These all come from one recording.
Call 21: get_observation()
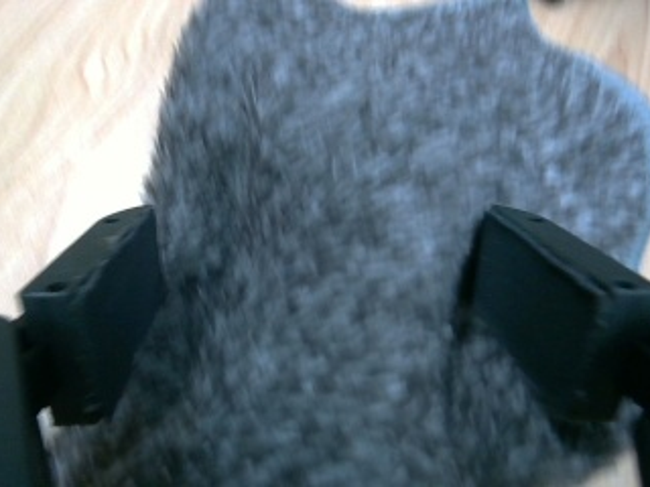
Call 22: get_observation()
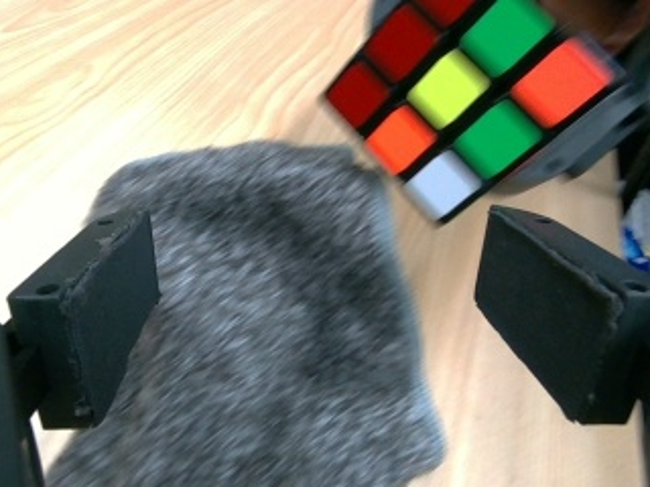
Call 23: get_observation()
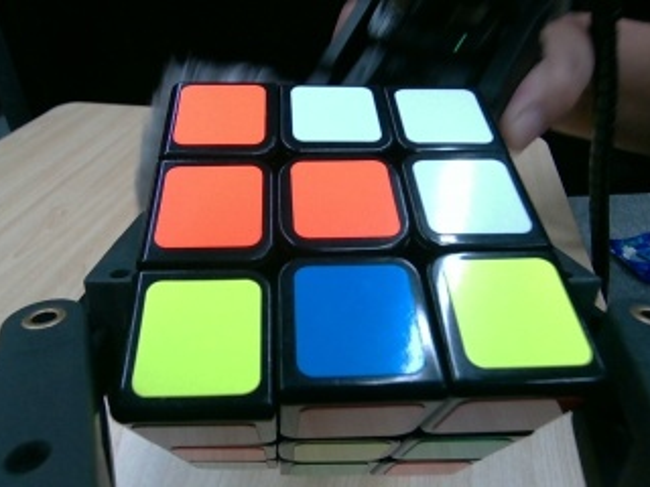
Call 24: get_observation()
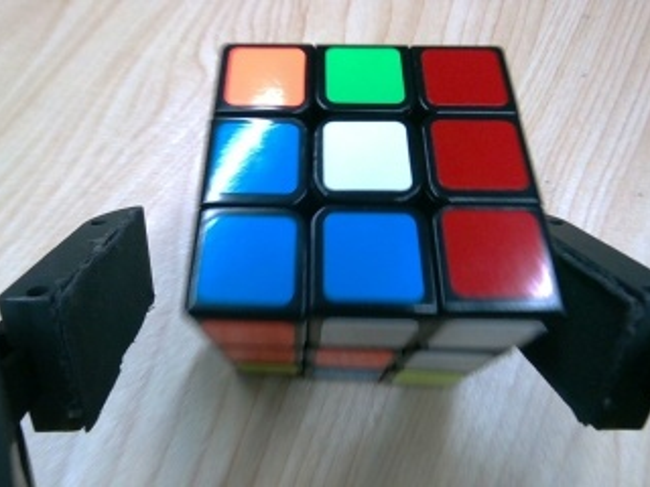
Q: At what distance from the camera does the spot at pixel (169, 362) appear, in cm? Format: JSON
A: {"estimate_cm": 11.5}
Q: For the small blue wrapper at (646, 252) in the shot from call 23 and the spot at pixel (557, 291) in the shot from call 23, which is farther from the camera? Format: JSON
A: {"estimate": "small blue wrapper at (646, 252) in the shot from call 23"}
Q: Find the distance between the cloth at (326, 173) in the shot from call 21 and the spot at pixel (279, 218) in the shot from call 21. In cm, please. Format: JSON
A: {"estimate_cm": 1.6}
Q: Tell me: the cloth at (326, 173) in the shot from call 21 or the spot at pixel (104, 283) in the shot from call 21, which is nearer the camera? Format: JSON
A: {"estimate": "spot at pixel (104, 283) in the shot from call 21"}
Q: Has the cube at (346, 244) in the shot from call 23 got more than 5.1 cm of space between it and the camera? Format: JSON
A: {"estimate": true}
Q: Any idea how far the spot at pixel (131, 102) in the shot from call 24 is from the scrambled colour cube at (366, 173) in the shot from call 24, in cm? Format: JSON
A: {"estimate_cm": 11.6}
